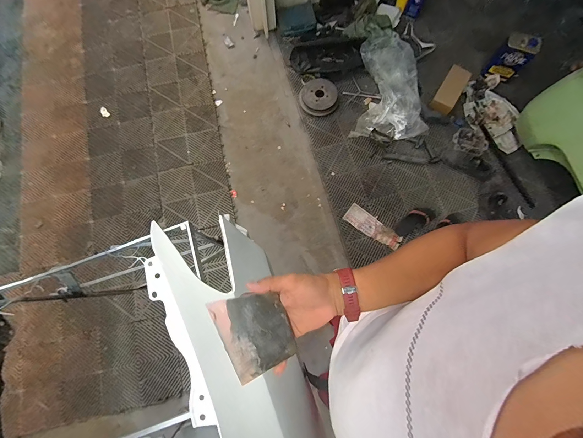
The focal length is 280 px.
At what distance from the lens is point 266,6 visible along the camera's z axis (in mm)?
1632

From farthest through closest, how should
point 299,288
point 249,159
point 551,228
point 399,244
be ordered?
point 249,159, point 399,244, point 299,288, point 551,228

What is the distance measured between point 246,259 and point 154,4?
2159 mm

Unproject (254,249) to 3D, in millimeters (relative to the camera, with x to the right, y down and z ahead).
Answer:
(-93, 76, 694)

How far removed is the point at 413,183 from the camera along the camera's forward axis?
1.57 meters

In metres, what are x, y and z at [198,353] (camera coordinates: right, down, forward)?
(-0.164, 0.237, 0.487)

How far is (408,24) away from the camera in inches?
71.36

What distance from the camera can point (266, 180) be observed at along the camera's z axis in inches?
64.50

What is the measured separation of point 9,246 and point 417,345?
211.0cm

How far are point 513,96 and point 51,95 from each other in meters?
2.90

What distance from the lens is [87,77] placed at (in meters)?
1.78

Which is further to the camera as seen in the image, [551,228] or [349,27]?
[349,27]

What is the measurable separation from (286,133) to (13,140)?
1731 millimetres

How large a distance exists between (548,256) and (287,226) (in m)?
1.35

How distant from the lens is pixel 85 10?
1909mm

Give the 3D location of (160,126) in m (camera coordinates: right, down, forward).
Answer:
(-0.815, -0.574, 1.721)

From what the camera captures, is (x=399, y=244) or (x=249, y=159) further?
(x=249, y=159)

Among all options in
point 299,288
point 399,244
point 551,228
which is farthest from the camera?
point 399,244

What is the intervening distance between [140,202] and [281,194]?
82.0 centimetres

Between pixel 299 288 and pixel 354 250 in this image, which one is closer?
pixel 299 288

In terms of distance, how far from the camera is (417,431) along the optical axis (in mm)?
267

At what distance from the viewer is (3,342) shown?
73.9 centimetres

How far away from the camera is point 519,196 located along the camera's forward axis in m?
1.53
